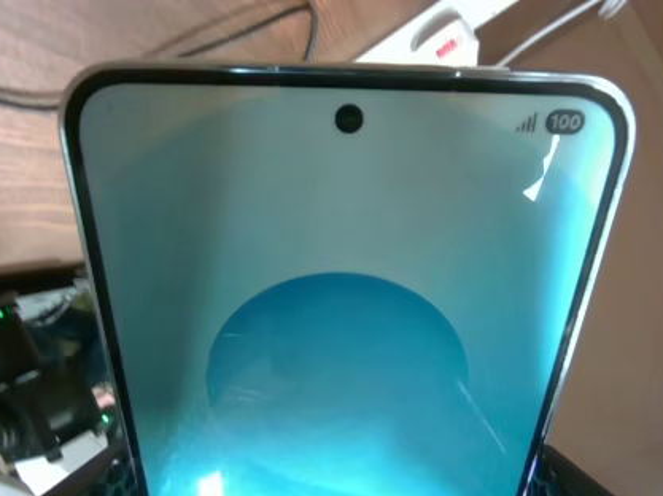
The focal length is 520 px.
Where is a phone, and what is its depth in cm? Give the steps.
Location: (347, 217)
Edges: (100, 318), (581, 318)
Size in the image = 581 - 100 = 481 px
Physical size ≈ 7.2 cm
Depth = focal length · physical size / size in the image = 520 · 7.2 / 481 = 7.8 cm
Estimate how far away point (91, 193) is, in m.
0.070
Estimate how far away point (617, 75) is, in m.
0.763
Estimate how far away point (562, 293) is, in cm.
7.5
